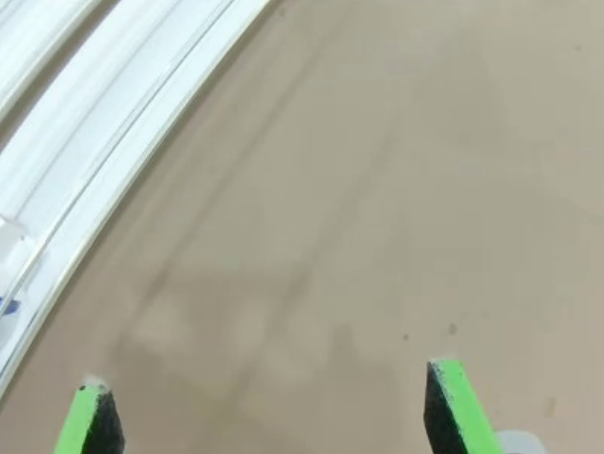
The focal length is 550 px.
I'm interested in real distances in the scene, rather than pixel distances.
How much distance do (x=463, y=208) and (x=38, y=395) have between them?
238 mm

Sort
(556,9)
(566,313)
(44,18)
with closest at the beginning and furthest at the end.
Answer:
(44,18) → (566,313) → (556,9)

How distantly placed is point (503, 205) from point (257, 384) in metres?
0.163

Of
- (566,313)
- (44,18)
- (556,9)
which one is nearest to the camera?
(44,18)

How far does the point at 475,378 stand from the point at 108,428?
20.9 cm

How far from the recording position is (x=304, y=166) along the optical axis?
27.7 centimetres

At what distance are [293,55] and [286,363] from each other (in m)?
0.159

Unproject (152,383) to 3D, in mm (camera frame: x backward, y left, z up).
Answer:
(-248, 71, -73)

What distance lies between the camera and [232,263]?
10.37 inches

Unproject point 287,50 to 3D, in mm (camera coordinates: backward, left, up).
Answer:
(-286, 8, 94)

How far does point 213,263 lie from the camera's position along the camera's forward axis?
262 mm

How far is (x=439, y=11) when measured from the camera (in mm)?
307

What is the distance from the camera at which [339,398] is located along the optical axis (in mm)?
262

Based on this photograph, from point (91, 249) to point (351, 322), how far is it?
0.429 feet

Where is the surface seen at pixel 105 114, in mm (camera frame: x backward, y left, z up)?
(-257, 97, 55)

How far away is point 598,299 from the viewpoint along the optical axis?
297 mm

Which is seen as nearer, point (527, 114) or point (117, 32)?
point (117, 32)

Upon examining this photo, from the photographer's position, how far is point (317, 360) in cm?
26.3

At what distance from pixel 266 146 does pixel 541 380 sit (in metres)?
0.197

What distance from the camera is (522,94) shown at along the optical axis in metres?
0.308

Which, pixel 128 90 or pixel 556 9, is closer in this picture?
pixel 128 90

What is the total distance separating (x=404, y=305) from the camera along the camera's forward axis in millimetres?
275

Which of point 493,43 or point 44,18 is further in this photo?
point 493,43
